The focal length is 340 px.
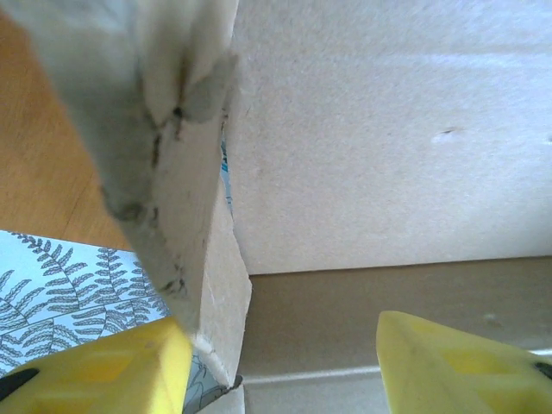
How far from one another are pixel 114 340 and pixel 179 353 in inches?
0.64

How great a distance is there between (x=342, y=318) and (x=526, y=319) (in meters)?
0.102

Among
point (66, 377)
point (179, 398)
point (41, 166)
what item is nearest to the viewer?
point (66, 377)

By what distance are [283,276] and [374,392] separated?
2.92 inches

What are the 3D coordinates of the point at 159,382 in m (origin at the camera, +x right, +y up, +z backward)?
(-0.026, -0.038, -0.072)

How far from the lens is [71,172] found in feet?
0.528

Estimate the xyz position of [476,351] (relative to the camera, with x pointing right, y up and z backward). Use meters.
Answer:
(0.042, -0.030, -0.070)

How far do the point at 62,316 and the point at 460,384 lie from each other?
18.0 cm

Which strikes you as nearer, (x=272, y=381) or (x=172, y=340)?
(x=172, y=340)

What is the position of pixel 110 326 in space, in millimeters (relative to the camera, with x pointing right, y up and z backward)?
(-85, -60, -169)

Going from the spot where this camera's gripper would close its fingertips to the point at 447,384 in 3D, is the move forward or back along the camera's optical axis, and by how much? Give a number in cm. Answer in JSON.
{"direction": "back", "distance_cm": 3.6}

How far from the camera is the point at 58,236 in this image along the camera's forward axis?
15.6cm

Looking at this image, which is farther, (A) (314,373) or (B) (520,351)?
(A) (314,373)

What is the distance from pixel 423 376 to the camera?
0.065m

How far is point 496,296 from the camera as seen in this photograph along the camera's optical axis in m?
0.187

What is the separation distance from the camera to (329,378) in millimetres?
167

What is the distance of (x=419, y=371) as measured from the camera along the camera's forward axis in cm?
6.6

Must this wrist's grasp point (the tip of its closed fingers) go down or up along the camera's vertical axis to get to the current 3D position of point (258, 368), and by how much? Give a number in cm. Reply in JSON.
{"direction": "down", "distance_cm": 4.6}

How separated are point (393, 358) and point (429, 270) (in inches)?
4.94

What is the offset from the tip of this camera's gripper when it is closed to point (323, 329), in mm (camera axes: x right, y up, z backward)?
(22, -29, -82)

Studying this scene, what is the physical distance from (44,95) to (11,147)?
0.099 feet

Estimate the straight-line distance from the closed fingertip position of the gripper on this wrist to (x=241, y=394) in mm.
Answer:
95

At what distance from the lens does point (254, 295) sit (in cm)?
18.2

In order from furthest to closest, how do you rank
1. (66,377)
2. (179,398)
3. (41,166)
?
(41,166) → (179,398) → (66,377)

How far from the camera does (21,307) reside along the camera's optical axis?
0.167 metres

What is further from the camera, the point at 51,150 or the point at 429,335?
the point at 51,150

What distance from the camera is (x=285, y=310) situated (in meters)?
0.179
